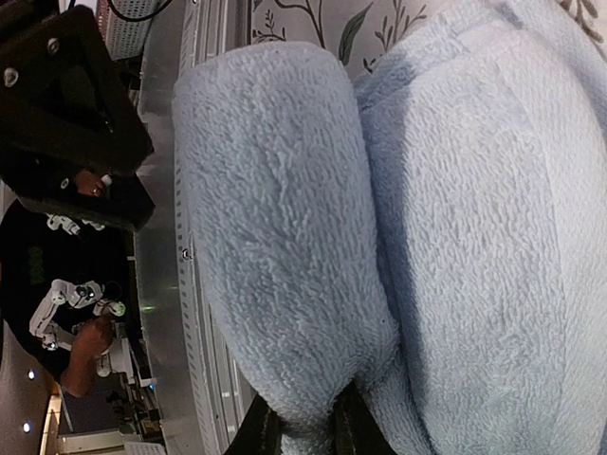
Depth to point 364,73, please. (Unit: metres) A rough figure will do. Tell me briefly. Close to 0.11 m.
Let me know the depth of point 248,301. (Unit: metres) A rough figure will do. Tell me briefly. Approximately 0.07 m.
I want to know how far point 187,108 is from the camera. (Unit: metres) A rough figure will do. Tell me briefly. I'd estimate 0.08 m.
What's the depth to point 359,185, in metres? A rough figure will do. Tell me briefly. Roughly 0.08 m.
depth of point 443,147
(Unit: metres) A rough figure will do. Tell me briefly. 0.08 m or so.
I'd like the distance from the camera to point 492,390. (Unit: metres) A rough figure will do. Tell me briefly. It's roughly 0.07 m from the lens.
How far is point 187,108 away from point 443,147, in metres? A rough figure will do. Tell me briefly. It comes to 0.07 m.
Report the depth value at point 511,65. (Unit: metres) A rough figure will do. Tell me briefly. It's 0.06 m away.
